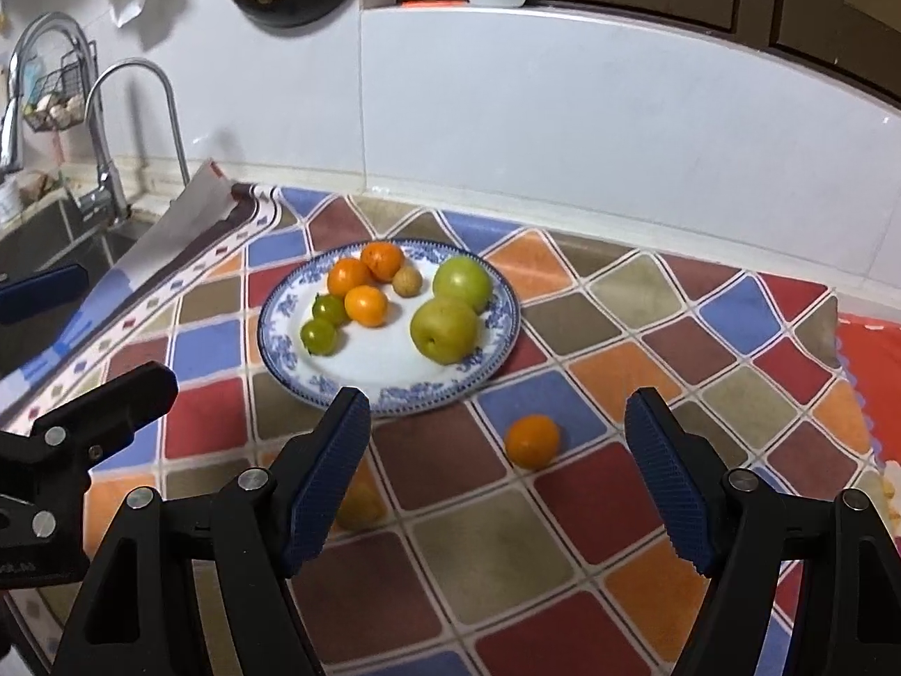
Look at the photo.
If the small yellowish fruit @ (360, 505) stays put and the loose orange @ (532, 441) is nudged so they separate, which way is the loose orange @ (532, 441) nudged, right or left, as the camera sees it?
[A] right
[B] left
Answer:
A
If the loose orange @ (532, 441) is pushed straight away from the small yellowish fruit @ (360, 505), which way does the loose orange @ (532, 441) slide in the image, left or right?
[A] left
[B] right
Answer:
B
